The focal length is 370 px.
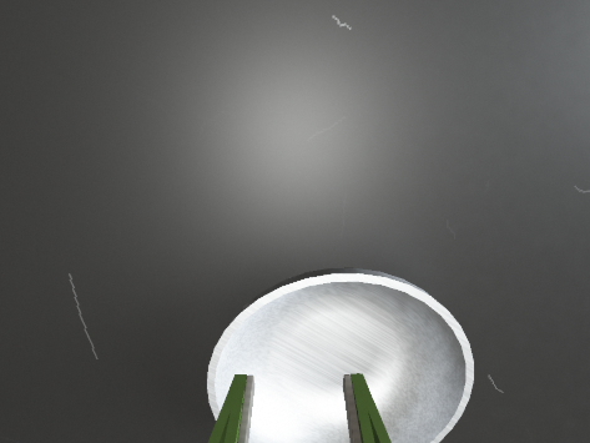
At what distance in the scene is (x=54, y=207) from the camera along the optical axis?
0.144 metres

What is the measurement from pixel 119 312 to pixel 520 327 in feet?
0.588

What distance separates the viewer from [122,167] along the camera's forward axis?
0.139 m

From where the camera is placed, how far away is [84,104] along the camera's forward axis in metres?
0.132

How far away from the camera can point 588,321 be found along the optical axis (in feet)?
0.539

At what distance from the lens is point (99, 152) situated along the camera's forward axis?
137mm

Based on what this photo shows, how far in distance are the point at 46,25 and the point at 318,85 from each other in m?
0.090

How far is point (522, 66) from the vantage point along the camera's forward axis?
0.130 metres

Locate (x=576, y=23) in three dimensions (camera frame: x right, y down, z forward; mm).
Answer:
(92, -64, 126)

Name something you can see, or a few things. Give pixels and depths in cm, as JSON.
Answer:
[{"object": "bowl", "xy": [333, 345], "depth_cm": 16.2}]

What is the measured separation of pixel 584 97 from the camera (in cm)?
13.4

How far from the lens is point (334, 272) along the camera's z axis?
12.4 cm

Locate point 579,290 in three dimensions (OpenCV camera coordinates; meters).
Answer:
(0.123, 0.030, 0.159)
